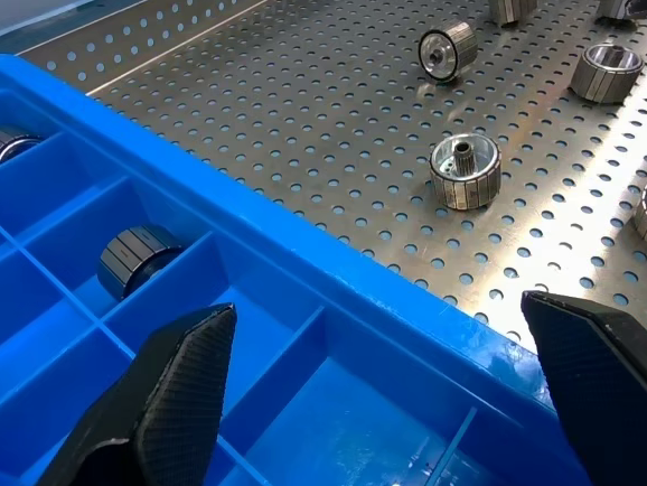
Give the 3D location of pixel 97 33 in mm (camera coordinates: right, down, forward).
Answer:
(-171, -159, 337)

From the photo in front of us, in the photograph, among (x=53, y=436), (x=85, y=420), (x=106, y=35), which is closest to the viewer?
(x=85, y=420)

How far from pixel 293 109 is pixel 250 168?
6.2cm

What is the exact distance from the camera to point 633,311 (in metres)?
0.188

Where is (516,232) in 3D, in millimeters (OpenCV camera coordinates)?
(98, -5, 219)

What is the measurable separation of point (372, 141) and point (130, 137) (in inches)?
5.54

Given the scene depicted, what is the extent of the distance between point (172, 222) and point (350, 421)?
0.364ft

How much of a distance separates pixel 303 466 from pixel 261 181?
0.159 metres

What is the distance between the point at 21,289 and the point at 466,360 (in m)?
0.177

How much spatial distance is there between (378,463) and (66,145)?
0.681 ft

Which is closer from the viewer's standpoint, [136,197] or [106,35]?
[136,197]

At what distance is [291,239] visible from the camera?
0.141 m

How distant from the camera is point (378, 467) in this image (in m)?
0.145

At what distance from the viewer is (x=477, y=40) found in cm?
34.2

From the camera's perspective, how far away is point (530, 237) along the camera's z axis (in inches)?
8.54

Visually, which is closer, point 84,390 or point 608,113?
point 84,390

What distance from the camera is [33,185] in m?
0.219

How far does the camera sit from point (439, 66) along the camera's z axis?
1.007ft

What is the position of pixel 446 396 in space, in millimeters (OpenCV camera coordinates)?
(36, 45, 127)

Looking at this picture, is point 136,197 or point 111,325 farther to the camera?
point 136,197

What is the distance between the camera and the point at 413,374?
13.2cm

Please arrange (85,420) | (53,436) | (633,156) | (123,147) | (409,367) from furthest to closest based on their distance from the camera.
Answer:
1. (633,156)
2. (123,147)
3. (53,436)
4. (409,367)
5. (85,420)

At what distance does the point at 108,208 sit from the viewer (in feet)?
0.647
